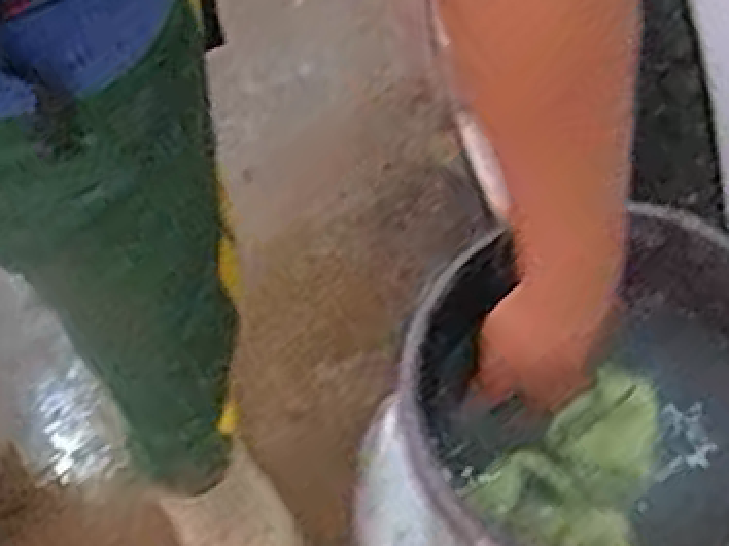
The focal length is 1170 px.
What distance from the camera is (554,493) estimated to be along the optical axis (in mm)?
679

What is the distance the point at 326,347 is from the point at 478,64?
89.7 cm

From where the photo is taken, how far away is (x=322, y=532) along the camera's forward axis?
50.43 inches

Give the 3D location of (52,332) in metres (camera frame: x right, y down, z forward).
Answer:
(-0.358, 0.068, 1.334)

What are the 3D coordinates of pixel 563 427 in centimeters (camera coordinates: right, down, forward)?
(11.6, 9.0, 68.6)

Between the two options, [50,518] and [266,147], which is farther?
[266,147]

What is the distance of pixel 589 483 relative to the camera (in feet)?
2.222

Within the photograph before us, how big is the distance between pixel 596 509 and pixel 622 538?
0.022m

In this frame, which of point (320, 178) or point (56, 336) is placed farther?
point (320, 178)

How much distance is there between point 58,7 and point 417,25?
96.1 centimetres

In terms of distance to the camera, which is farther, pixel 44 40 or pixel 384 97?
pixel 384 97

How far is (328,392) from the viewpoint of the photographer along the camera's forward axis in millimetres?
1350

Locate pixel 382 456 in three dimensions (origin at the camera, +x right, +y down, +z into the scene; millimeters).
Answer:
(13, 136, 867)

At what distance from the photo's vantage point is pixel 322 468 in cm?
131.2

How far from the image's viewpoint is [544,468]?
684 millimetres

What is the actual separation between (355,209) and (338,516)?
1.268 feet

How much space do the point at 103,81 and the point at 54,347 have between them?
77.7 cm

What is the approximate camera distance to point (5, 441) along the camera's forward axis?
4.202 feet

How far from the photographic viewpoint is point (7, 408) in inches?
50.84

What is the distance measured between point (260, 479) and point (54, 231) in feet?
2.145

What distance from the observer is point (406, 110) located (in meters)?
1.474

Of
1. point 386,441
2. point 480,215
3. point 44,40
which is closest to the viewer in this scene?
point 44,40

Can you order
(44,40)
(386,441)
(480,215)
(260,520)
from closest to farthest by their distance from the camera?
(44,40), (386,441), (260,520), (480,215)
